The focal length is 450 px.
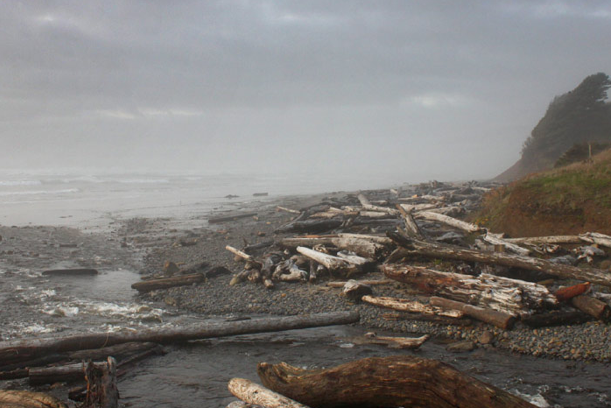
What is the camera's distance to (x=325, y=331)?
9.46m

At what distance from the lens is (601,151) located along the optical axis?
28260 millimetres

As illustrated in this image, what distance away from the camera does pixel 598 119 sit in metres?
48.6

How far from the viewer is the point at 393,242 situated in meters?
12.8

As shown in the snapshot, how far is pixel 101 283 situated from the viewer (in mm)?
13844

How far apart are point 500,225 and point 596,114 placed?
1671 inches

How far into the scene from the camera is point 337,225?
1734 centimetres

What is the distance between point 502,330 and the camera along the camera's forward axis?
27.8 ft

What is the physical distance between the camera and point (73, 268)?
15162 mm

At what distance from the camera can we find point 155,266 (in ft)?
51.5

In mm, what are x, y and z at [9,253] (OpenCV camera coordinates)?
(-11368, 1896, 17559)

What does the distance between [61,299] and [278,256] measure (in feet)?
20.1

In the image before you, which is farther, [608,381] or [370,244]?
[370,244]

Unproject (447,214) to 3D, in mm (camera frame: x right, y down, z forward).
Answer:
(6518, 462, 20248)

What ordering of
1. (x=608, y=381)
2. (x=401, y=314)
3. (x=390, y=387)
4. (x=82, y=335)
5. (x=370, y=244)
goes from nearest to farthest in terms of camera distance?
(x=390, y=387) < (x=608, y=381) < (x=82, y=335) < (x=401, y=314) < (x=370, y=244)

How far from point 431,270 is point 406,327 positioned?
72.3 inches

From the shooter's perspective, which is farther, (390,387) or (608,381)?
(608,381)

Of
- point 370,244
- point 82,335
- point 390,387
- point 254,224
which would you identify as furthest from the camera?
point 254,224

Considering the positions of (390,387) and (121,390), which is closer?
(390,387)

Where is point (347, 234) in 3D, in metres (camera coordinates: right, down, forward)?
(1.42, 1.02, 15.03)

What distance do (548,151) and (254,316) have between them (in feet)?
164

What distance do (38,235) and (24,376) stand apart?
17.1 meters

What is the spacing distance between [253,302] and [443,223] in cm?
1014
